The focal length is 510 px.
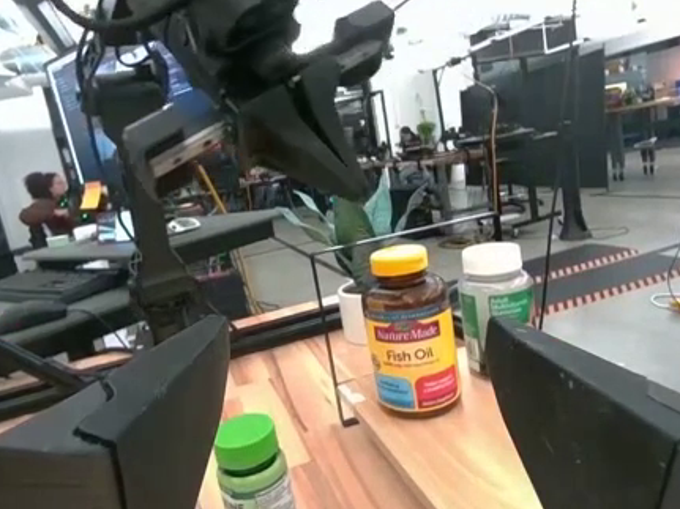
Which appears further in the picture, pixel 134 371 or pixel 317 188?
pixel 317 188

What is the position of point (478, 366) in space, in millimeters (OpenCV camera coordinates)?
(126, 102, 475)

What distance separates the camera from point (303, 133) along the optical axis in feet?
0.951

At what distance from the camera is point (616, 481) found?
0.070 m

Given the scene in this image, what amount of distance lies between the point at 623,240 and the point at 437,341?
3.782 meters

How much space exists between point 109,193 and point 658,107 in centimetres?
470.7

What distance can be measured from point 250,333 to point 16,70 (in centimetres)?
449.4

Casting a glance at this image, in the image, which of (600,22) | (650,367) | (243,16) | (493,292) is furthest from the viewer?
(600,22)

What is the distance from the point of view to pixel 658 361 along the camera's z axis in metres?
2.159

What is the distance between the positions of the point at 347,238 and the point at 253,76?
0.394 metres

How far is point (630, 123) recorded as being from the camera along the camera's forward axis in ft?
15.597

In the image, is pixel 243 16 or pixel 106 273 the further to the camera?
pixel 106 273

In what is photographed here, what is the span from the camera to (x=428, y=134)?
4492 millimetres

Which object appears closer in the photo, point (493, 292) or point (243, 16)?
point (243, 16)

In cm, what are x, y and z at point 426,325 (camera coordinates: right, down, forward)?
(6.7, 5.5, 40.6)

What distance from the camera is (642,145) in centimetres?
461.4

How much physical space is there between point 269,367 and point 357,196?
46.1 cm

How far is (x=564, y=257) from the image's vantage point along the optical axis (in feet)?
12.128

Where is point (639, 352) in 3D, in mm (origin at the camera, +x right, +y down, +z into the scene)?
(1288, 420, 2262)

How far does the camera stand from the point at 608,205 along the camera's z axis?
452.8 centimetres

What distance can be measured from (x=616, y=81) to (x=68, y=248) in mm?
4831

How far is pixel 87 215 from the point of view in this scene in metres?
1.385

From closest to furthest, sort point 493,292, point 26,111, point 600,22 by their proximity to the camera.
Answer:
point 493,292
point 26,111
point 600,22
